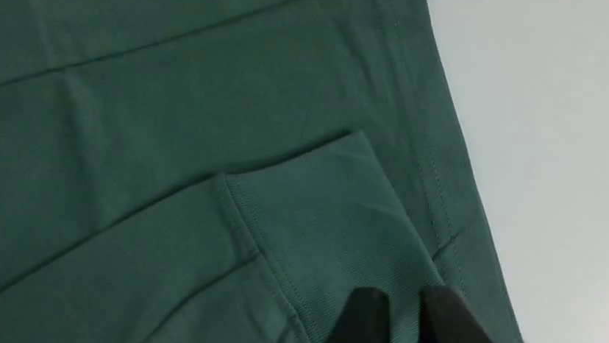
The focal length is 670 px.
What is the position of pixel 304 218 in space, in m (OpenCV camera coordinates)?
(0.000, 0.019, 0.267)

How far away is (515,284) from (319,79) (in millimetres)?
115

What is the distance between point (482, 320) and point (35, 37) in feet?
0.791

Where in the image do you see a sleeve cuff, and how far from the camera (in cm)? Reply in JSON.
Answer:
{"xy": [312, 216], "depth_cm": 26.7}

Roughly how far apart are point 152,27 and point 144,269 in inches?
3.87

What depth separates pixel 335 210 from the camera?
26.7 cm

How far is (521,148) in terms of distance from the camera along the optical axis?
26.8 cm

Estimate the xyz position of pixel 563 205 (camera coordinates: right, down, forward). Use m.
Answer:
(0.105, 0.014, 0.262)

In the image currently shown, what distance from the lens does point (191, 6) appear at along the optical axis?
0.286m

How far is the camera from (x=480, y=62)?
277 mm

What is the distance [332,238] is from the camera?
26.5 centimetres

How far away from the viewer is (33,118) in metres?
0.278

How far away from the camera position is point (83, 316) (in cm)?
26.3

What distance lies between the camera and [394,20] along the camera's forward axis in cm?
28.3

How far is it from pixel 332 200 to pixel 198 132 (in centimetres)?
6.0
